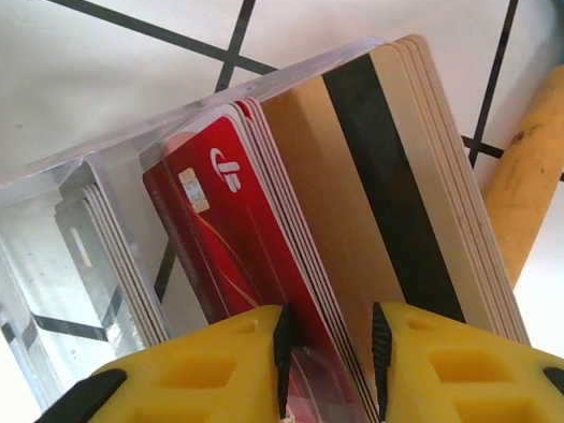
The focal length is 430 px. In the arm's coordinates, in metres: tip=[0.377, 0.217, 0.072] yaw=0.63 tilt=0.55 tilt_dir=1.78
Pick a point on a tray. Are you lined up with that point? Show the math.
Tray: at (44, 219)
Where the gripper would land: (290, 272)
Gap right in the picture ≈ -0.078 m
Gap up in the picture ≈ 0.021 m
Picture right, in the arm's axes = (cos(yaw), sin(yaw)) = (cos(0.63), sin(0.63)) = (0.808, 0.589)
Picture up, in the arm's axes = (-sin(yaw), cos(yaw)) = (-0.589, 0.808)
Move = gap right × picture right + gap up × picture up = -0.078 × (0.808, 0.589) + 0.021 × (-0.589, 0.808) = (-0.075, -0.029) m
New position = tip + move = (0.377, 0.217) + (-0.075, -0.029) = (0.302, 0.188) m
Distance to move = √((-0.075)² + (-0.029)²) = 0.080 m
Lined up (within 0.02 m)? 0.080 ≥ 0.02, so no
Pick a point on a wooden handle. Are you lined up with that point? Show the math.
Wooden handle: at (539, 162)
Where the gripper would land: (290, 272)
Gap right in the picture ≈ 0.088 m
Gap up in the picture ≈ 0.038 m
Picture right, in the arm's axes = (cos(yaw), sin(yaw)) = (cos(0.63), sin(0.63)) = (0.808, 0.589)
Picture up, in the arm's axes = (-sin(yaw), cos(yaw)) = (-0.589, 0.808)
Move = gap right × picture right + gap up × picture up = 0.088 × (0.808, 0.589) + 0.038 × (-0.589, 0.808) = (0.049, 0.083) m
New position = tip + move = (0.377, 0.217) + (0.049, 0.083) = (0.426, 0.300) m
Distance to move = √(0.049² + 0.083²) = 0.096 m
Lined up (within 0.02 m)? 0.096 ≥ 0.02, so no
